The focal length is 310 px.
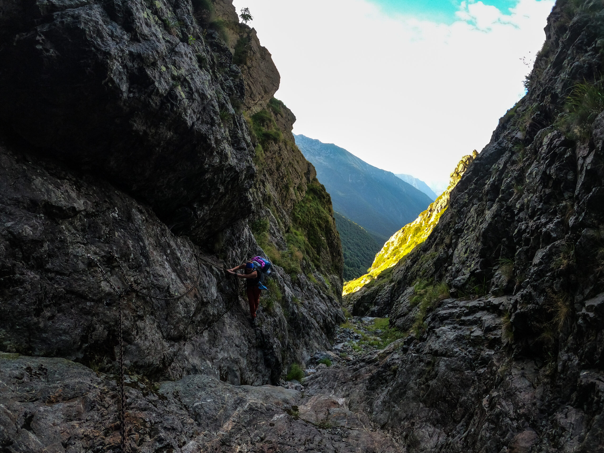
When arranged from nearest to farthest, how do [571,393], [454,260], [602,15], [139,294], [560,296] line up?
[571,393]
[560,296]
[139,294]
[602,15]
[454,260]

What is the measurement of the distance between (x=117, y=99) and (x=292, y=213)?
29.3 m

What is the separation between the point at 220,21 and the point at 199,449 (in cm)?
1658

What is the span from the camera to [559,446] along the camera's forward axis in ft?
13.7

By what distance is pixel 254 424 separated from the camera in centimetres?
607

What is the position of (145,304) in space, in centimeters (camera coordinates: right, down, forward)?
(-349, 175, 683)

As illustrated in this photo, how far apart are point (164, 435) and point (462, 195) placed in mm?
25042

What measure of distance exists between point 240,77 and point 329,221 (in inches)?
1134

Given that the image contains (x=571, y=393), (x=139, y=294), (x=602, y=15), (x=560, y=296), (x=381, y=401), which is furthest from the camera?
(x=602, y=15)

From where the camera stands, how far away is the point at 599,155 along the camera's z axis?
19.6 feet

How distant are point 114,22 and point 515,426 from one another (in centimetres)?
1055

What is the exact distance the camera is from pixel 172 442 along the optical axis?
4.80 m

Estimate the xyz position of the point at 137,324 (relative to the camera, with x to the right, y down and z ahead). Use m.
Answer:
(-3.45, 2.05, 6.42)

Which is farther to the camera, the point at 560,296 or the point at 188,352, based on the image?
the point at 188,352

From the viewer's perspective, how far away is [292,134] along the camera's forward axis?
47.1m

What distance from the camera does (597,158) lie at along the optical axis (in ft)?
19.8

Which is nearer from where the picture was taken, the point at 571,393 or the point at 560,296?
the point at 571,393

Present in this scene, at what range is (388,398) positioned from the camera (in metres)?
7.97

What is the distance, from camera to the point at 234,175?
10.1 metres

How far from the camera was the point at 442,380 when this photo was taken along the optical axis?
7.30 metres

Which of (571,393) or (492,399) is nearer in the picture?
(571,393)

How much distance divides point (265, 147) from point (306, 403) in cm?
2793

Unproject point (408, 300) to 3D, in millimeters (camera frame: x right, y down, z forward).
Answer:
(8046, 5596, 23155)
